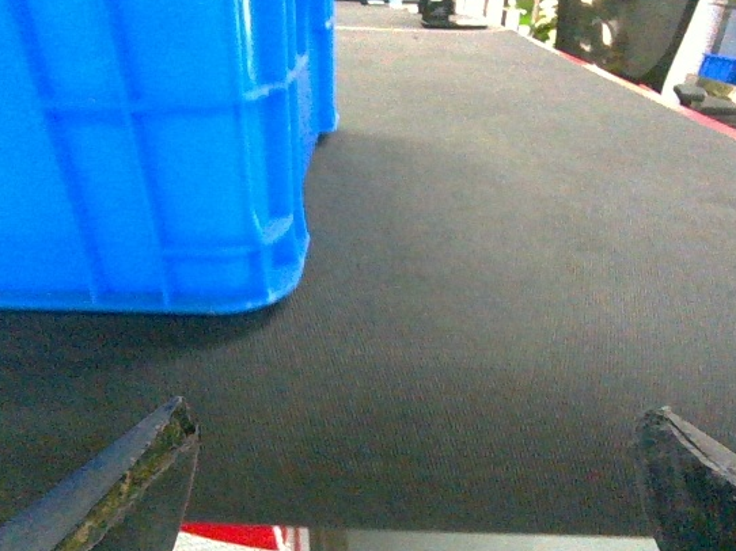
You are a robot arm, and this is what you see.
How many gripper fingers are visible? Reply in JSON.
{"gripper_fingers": 2}

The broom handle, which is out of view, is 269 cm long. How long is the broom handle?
The broom handle is 269 cm long.

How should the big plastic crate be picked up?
Grip it firmly by a rim or wall edge and keep it level while lifting.

How far must the end effector move forward until its tips are level with the blue crate at (116, 121) in centimetres? A rough figure will do.
around 11 centimeters

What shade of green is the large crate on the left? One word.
Blue

Does the blue crate at (116, 121) lie on the left-hand or right-hand side of the gripper?
left

